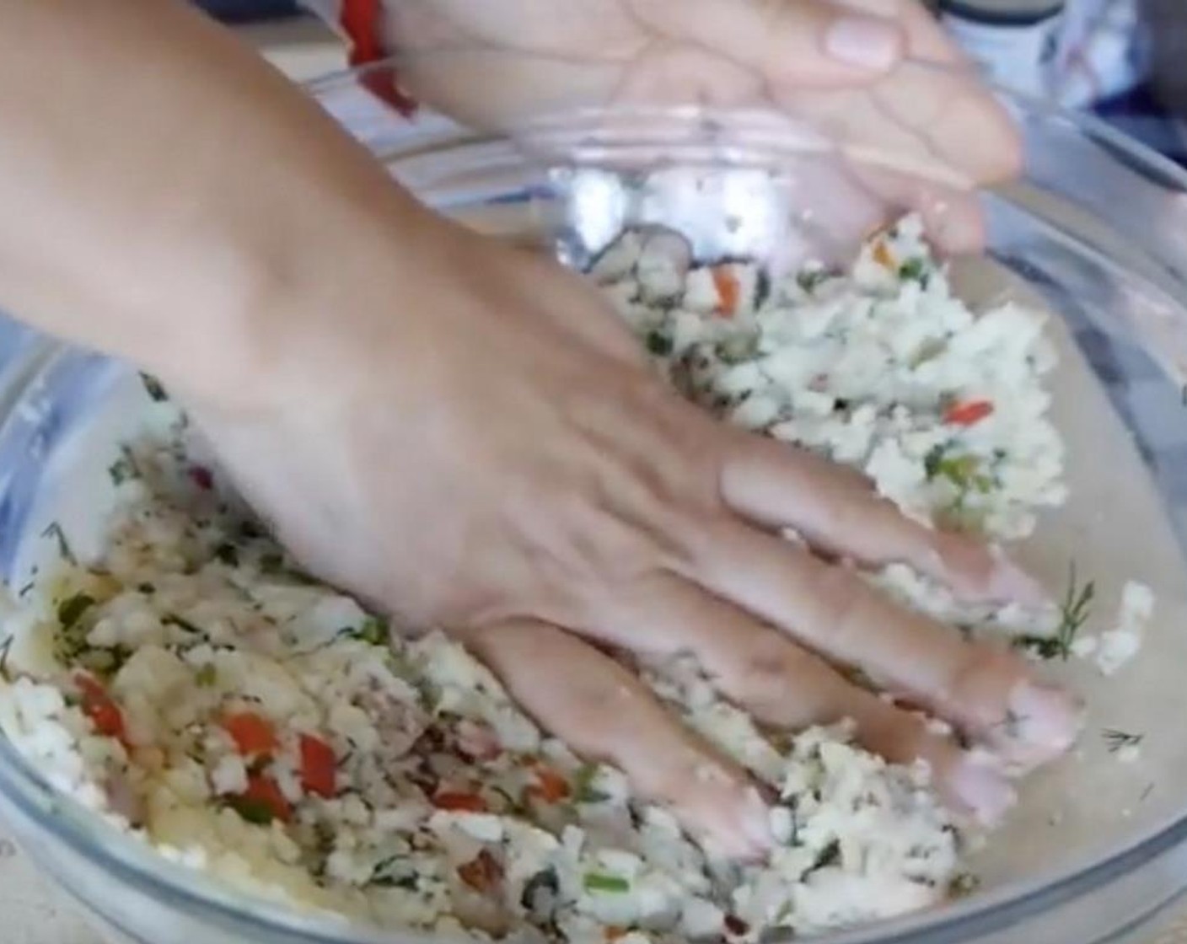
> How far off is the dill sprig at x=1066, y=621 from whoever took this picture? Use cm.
The camera is 70 centimetres from the dill sprig at x=1066, y=621.
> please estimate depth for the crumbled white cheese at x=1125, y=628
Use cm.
Depth: 70 centimetres.
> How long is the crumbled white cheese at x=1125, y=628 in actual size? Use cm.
2 centimetres or so.
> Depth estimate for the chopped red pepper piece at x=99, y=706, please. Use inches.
It's about 25 inches away.
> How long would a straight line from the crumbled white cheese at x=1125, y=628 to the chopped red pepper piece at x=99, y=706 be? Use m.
That's roughly 0.22 metres.
